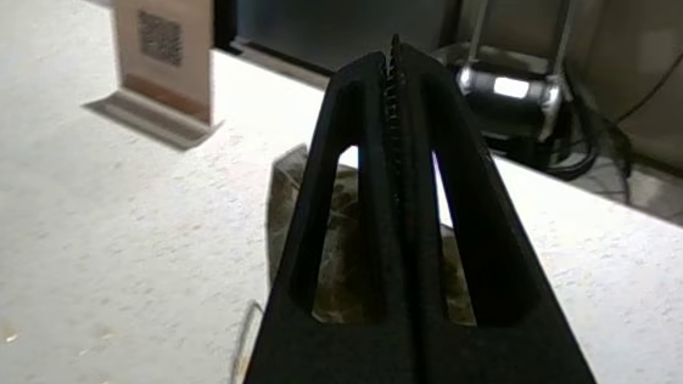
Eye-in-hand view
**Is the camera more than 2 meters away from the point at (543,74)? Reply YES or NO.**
NO.

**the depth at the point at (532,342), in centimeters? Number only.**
8.2

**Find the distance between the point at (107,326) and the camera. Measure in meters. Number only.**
0.519

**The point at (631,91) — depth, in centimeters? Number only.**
173.6

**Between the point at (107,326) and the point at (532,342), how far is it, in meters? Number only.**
0.475

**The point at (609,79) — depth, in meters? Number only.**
1.743

